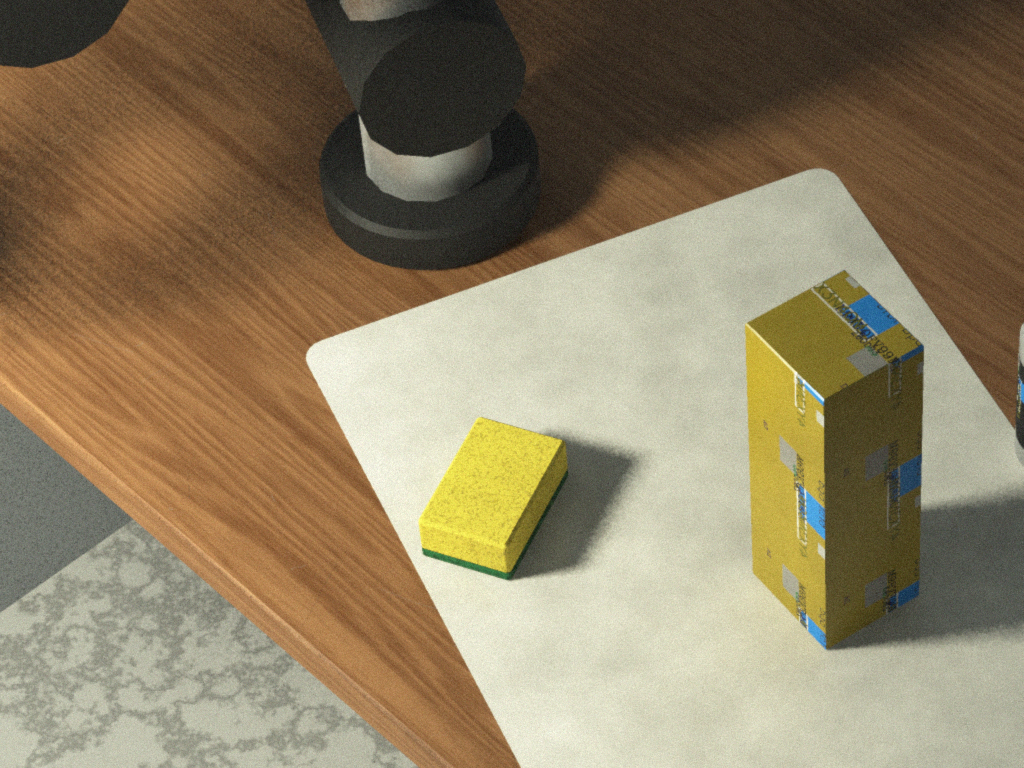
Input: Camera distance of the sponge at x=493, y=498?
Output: Its depth is about 2.16 metres.
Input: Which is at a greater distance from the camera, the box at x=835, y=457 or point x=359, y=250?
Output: Farther: point x=359, y=250
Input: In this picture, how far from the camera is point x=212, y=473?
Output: 2.23 metres.
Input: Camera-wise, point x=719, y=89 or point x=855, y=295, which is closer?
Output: The closer one is point x=855, y=295.
